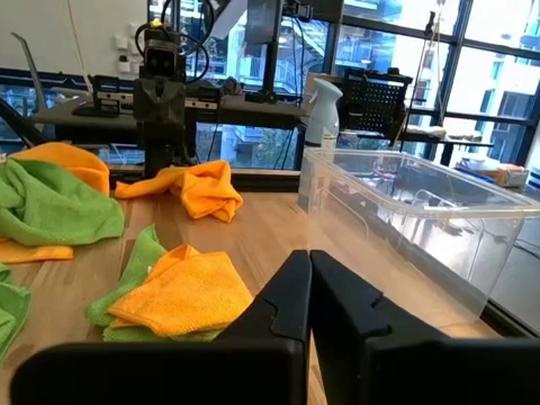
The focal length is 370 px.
hey which is further back, the point at (375, 41) or the point at (35, 98) Answer: The point at (375, 41).
hey which is further back, the point at (363, 331) or the point at (19, 252) Answer: The point at (19, 252).
hey which is further back, the point at (46, 335) or the point at (430, 132) Answer: The point at (430, 132).
depth of the point at (449, 153) Answer: 318 centimeters.
